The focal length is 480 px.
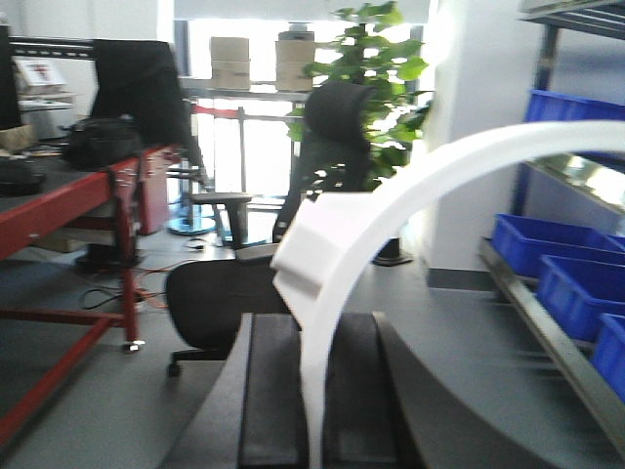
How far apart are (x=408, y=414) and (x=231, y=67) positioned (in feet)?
9.759

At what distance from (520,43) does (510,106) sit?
0.269 metres

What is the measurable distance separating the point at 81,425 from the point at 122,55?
138.2 centimetres

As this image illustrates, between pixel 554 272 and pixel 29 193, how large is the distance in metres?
1.679

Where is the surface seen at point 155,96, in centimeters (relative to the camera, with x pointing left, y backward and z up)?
(64.1, -201.3, 51.5)

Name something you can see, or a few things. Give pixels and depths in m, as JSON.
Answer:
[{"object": "socketed PVC pipe", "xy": [410, 187], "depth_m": 0.084}, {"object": "red workbench", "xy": [68, 200], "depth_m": 1.476}]

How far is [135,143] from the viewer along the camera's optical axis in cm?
187.9

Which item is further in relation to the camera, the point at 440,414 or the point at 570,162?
the point at 570,162

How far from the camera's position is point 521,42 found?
2.112 m

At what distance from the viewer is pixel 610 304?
1.457 meters

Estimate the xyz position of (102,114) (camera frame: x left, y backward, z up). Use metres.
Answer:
(0.877, -2.050, 0.446)

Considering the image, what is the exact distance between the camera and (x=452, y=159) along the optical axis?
8.2 centimetres

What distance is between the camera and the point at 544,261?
1.730 meters

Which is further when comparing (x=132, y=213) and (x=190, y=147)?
(x=190, y=147)

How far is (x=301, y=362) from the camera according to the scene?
89 mm

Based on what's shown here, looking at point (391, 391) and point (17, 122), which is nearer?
point (391, 391)

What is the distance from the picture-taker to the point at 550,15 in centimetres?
177.4

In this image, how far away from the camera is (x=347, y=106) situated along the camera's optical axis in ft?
5.143
